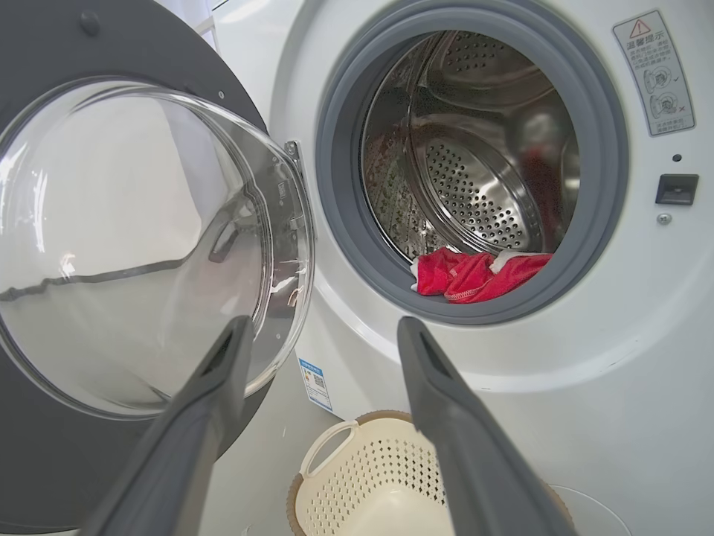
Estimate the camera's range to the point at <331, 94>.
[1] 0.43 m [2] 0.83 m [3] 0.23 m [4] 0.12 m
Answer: [1] 0.43 m
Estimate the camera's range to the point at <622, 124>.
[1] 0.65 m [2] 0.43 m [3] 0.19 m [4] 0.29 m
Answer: [4] 0.29 m
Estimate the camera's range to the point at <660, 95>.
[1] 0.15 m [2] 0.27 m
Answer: [2] 0.27 m
